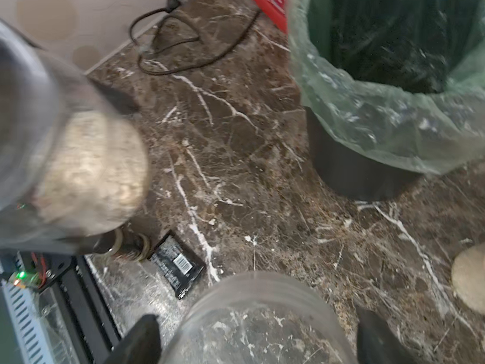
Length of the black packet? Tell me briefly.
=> About 0.077 meters.
